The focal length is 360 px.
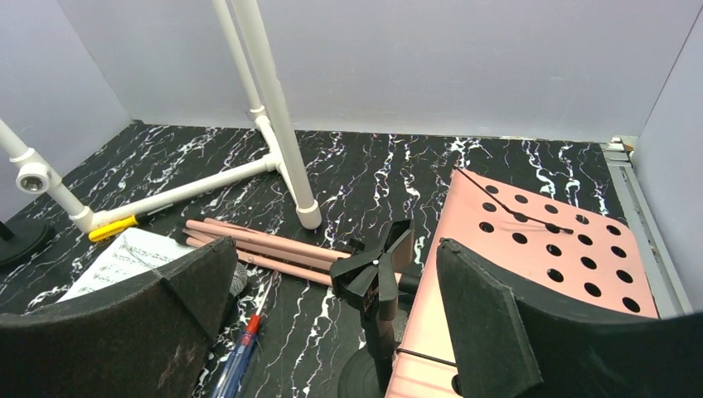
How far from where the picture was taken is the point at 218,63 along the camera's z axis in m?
0.79

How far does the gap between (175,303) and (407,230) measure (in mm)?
184

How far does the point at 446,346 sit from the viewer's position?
336 millimetres

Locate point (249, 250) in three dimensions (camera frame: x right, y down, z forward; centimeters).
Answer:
(-15.8, 7.4, 55.4)

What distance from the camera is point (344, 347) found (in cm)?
43.7

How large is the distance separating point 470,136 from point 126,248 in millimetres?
667

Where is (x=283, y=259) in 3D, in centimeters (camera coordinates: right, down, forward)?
(-10.3, 8.5, 54.1)

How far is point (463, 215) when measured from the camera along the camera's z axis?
468mm

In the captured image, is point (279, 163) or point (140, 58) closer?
point (279, 163)

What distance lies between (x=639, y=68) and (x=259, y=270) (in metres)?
0.69

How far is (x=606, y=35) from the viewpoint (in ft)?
1.85

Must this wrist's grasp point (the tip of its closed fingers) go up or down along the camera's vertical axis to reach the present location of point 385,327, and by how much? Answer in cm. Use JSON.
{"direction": "down", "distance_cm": 7.8}

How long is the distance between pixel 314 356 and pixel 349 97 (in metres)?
0.53

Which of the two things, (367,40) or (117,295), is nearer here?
(117,295)

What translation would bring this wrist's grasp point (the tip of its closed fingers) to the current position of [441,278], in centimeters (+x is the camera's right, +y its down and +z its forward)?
(4.3, 1.2, -0.8)

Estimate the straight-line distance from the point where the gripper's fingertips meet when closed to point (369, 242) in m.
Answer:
0.41

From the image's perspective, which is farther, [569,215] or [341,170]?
[341,170]

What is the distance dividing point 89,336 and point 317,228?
0.52 m

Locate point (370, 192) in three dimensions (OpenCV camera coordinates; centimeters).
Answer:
(3.3, -1.8, 63.7)

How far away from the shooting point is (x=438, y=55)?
65.6 cm

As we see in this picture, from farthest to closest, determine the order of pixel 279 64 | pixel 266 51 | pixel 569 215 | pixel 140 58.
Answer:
pixel 140 58, pixel 279 64, pixel 569 215, pixel 266 51

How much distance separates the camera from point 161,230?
633mm

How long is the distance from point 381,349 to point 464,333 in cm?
19.9

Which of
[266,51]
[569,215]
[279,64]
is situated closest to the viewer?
[266,51]

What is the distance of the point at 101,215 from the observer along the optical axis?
638 mm

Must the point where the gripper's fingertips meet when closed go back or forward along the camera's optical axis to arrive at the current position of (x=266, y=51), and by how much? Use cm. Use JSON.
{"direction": "forward", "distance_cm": 24.9}

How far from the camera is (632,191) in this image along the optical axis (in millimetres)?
579
